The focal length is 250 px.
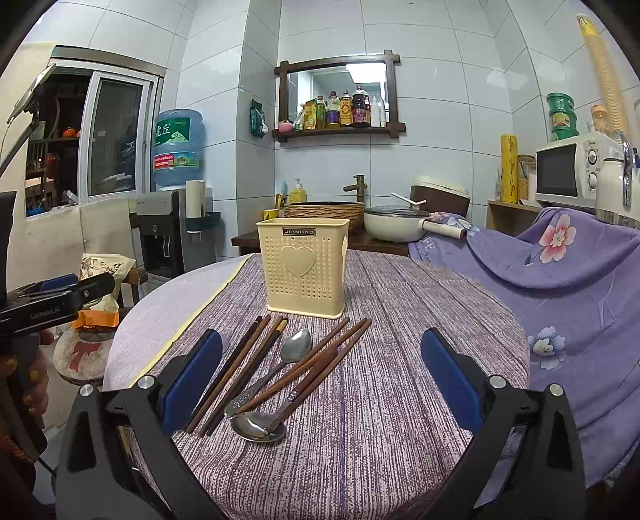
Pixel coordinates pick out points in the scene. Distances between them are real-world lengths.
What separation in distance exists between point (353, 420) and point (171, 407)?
7.49 inches

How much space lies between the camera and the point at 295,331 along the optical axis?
36.3 cm

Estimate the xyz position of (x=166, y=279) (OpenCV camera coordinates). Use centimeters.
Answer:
(-75.3, 10.4, 103.8)

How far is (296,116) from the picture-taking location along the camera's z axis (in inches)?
53.64

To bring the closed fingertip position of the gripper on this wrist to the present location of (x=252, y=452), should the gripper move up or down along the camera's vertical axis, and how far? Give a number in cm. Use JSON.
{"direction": "down", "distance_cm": 12.9}

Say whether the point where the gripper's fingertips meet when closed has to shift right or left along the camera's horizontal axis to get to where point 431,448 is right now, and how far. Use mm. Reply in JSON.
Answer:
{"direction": "right", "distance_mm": 96}

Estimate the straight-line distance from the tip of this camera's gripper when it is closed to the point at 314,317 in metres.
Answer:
0.281

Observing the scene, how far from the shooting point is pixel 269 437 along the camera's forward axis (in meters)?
0.168

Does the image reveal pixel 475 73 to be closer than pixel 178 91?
Yes

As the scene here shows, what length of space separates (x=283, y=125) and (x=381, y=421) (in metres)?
1.451

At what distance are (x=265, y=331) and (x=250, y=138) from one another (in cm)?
114.4

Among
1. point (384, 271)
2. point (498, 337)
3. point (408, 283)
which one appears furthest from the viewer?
point (384, 271)

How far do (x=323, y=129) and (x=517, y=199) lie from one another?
1096 mm

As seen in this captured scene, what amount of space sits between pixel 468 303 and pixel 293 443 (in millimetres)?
410

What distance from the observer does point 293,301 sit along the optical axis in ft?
1.349

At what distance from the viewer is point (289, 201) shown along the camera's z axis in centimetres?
140.7

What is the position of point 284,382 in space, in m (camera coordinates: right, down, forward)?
(-0.039, 0.137, 0.246)

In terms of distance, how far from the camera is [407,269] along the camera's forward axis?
63.0 centimetres

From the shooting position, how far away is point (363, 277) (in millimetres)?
585

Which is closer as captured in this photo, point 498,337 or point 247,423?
point 247,423

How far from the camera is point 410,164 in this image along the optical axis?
4.022 ft

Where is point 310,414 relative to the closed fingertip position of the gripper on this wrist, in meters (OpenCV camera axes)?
(-0.010, 0.116, 0.076)

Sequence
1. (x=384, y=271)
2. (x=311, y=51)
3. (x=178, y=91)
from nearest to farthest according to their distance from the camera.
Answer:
(x=384, y=271) < (x=178, y=91) < (x=311, y=51)

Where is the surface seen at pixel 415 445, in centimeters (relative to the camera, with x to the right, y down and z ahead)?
(8.4, 16.3, 15.6)

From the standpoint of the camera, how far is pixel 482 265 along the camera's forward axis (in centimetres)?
69.4

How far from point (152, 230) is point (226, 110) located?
2.316 feet

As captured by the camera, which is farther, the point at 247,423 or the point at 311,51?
the point at 311,51
